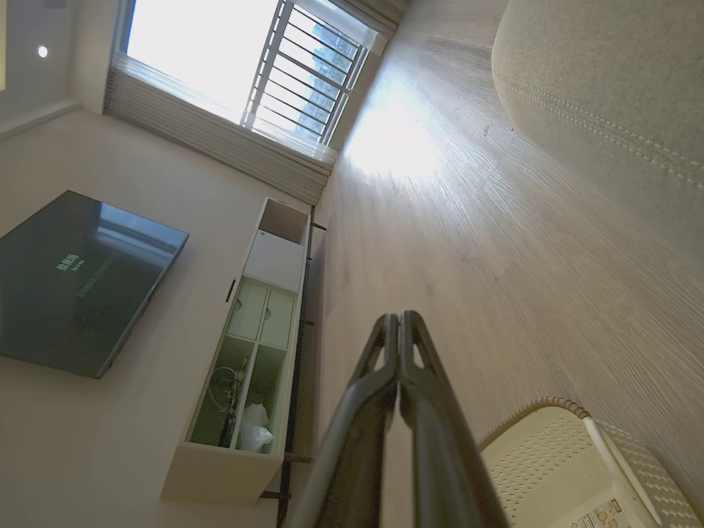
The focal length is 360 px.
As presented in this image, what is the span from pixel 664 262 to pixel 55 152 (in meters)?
3.43

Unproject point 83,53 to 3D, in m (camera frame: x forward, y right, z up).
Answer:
(3.107, -2.160, 1.702)

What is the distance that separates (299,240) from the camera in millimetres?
2527

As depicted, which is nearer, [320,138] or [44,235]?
[44,235]

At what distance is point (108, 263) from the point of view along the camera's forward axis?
6.617ft

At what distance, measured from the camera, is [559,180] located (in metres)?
0.69

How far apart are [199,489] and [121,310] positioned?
0.92 meters

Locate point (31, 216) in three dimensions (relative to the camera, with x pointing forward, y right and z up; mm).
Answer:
(2054, -1668, 248)

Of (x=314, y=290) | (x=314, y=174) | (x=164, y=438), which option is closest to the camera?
(x=164, y=438)

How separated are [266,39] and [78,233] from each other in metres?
2.21

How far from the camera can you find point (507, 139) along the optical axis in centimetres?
92.0

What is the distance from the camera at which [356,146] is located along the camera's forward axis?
9.330ft

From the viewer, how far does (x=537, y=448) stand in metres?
0.43

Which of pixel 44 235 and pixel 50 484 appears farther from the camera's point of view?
pixel 44 235

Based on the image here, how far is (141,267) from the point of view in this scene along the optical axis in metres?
2.08

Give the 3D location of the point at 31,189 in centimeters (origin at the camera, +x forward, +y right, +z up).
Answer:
(233.4, -189.9, 44.3)

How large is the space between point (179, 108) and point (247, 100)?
575 millimetres

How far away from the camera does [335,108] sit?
348.9 cm

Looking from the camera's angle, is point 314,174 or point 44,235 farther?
point 314,174

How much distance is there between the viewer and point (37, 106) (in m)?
2.98

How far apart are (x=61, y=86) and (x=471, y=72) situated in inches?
134.96

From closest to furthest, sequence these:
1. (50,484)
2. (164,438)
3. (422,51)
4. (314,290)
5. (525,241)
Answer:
1. (525,241)
2. (50,484)
3. (164,438)
4. (422,51)
5. (314,290)

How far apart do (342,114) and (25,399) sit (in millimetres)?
2981
